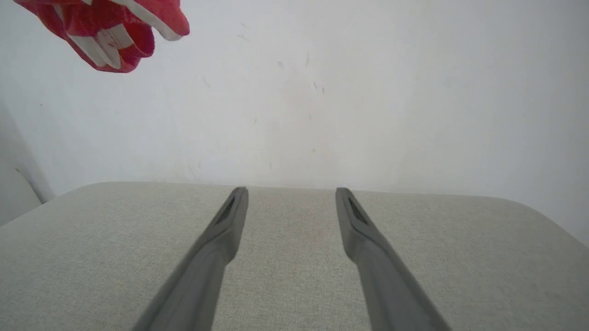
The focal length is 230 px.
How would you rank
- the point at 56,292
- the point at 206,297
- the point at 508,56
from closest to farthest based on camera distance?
1. the point at 206,297
2. the point at 56,292
3. the point at 508,56

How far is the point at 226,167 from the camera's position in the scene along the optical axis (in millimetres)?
675

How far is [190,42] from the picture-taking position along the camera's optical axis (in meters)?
0.542

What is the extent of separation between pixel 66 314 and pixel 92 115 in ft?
2.206

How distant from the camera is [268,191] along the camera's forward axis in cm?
47.9

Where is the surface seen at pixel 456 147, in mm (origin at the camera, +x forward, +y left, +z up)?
(518, -380, 41)

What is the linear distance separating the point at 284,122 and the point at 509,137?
511mm

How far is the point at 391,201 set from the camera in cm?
41.5

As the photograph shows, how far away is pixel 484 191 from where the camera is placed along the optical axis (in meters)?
0.548

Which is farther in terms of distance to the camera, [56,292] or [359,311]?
[56,292]

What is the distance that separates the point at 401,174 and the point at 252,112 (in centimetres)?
41.1

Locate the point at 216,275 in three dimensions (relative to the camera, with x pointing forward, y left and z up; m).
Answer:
(0.074, 0.025, -0.036)

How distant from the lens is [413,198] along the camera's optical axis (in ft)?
1.380

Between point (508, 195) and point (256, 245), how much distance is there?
0.624 metres

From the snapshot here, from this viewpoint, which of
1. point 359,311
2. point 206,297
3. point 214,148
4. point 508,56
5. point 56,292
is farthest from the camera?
point 214,148

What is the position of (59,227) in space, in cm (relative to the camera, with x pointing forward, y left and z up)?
(39.4, 42.0, -11.4)

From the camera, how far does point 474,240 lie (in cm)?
31.5

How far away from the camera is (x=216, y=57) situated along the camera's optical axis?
545 millimetres

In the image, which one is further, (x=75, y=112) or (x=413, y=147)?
(x=75, y=112)

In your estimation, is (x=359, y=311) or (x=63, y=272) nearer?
(x=359, y=311)

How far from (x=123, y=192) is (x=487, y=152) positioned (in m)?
0.840

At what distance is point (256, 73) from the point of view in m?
0.541

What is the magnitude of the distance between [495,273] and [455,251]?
4.6 centimetres
